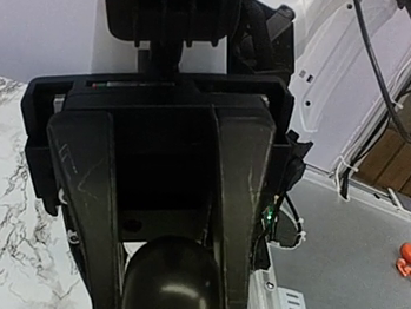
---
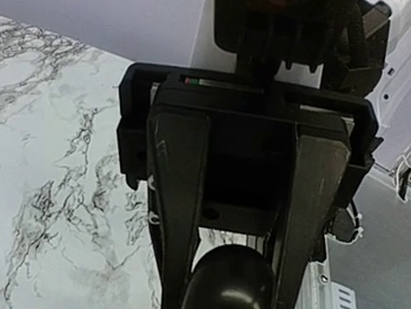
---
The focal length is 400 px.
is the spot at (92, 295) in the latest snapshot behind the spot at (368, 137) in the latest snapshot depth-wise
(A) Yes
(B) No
A

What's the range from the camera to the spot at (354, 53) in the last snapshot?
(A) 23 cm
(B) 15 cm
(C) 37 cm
A

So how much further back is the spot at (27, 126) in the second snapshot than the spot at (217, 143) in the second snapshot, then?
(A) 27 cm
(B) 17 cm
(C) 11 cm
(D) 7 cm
A

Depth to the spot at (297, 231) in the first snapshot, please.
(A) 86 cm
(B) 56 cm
B

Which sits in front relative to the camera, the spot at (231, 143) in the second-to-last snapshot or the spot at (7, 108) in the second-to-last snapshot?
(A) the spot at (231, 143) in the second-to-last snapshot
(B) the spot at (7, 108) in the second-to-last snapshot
A

